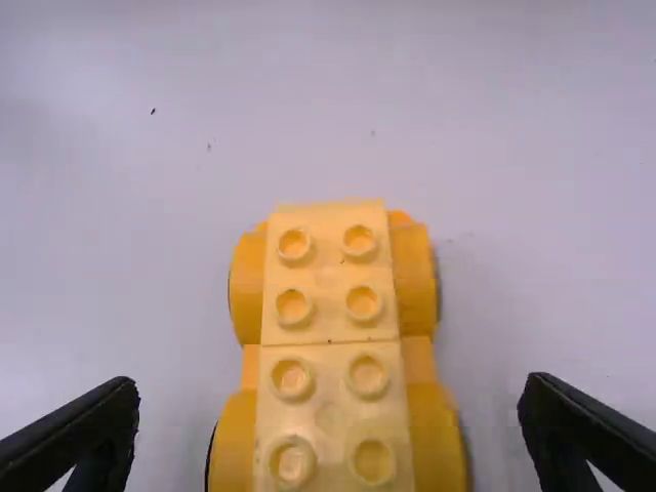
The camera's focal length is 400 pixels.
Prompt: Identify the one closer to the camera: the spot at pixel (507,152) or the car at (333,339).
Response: the car at (333,339)

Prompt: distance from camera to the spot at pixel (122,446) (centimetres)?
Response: 8.8 centimetres

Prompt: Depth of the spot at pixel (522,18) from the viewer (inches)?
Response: 7.7 inches

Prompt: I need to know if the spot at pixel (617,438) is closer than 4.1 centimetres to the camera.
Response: no

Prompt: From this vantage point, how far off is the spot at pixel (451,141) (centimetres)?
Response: 16.4 centimetres

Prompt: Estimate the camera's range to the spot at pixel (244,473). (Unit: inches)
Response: 3.3 inches

